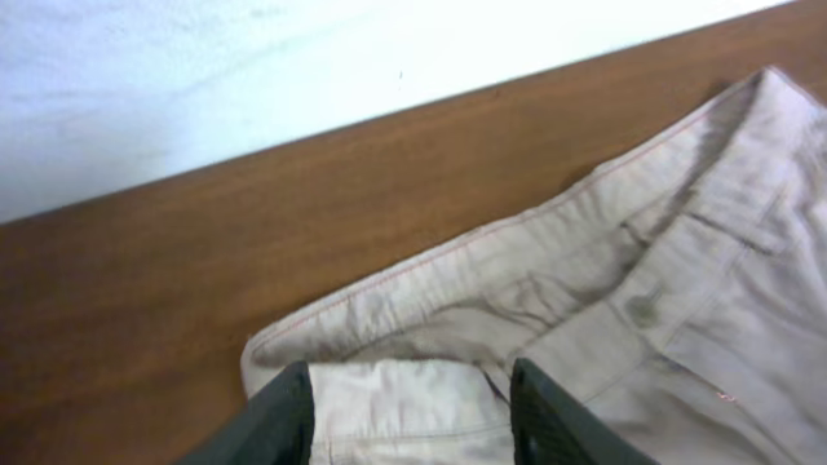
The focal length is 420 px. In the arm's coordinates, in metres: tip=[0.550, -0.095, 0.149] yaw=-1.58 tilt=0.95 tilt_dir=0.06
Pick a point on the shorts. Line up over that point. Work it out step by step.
Shorts: pixel (414, 407)
Where the gripper would land: (438, 426)
Offset right in the image ≈ -0.013 m
Offset up in the image ≈ 0.010 m
Image right, in the arm's axes = (cos(yaw), sin(yaw)) = (cos(-1.58), sin(-1.58)) = (-0.009, -1.000)
Image up, in the arm's axes = (-sin(yaw), cos(yaw)) = (1.000, -0.009)
Move = offset right * image right + offset up * image up = -0.013 * (-0.009, -1.000) + 0.010 * (1.000, -0.009) = (0.010, 0.013) m
Goal = tip + move = (0.550, -0.095) + (0.010, 0.013) = (0.560, -0.082) m
Length of the move = sqrt(0.010^2 + 0.013^2) = 0.016 m
Lined up already (within 0.02 m)? 0.016 < 0.02, so yes
